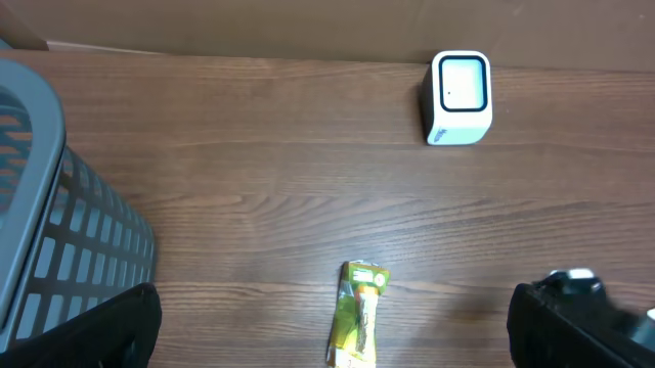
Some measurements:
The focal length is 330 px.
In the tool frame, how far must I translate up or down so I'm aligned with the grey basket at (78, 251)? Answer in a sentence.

You'd move 8.9 centimeters down.

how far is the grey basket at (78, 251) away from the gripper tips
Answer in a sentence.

I'd put it at 25.7 centimeters.

